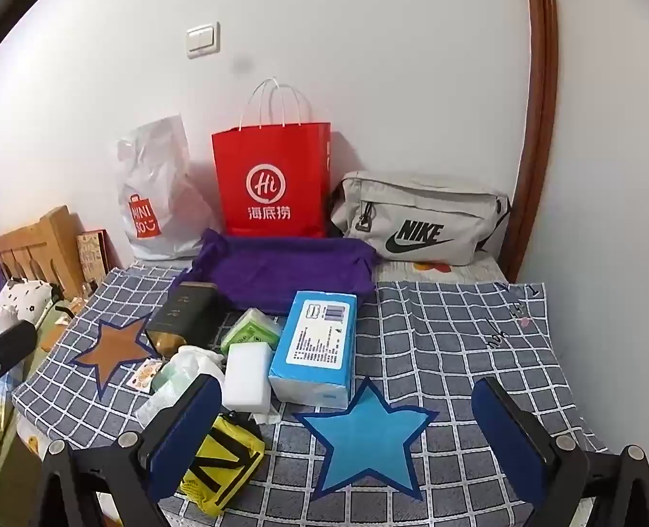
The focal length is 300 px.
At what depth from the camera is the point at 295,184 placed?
582mm

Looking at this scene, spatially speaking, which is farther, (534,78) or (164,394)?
(534,78)

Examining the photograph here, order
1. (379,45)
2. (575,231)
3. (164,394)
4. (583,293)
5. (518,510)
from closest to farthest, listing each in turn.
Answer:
(518,510) < (164,394) < (583,293) < (575,231) < (379,45)

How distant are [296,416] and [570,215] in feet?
2.09

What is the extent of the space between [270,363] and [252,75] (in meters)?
0.62

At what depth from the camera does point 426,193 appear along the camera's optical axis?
564 millimetres

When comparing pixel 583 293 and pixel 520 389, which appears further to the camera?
pixel 583 293

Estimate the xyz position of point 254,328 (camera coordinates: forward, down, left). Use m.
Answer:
(0.352, 0.078, 0.087)

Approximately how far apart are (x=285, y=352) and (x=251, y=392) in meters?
0.07

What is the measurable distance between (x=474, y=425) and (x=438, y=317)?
0.683 feet

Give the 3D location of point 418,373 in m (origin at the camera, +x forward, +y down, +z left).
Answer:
(0.346, 0.140, -0.120)

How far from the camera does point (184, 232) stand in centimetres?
59.8

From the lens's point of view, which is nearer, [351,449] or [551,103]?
[351,449]

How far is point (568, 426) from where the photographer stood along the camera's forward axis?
0.793 ft

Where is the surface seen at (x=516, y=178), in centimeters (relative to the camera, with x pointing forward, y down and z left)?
(62.2, -23.3, -48.4)

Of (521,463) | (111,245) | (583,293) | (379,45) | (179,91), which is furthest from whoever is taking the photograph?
(111,245)

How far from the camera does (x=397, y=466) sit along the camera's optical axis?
0.25 metres

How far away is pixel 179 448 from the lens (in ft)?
0.22

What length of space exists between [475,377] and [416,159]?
0.50 m

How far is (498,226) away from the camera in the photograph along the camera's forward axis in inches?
27.36

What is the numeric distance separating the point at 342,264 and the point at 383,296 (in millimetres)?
118

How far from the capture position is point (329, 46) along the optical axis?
53.0 centimetres

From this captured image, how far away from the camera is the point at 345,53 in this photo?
53.6cm
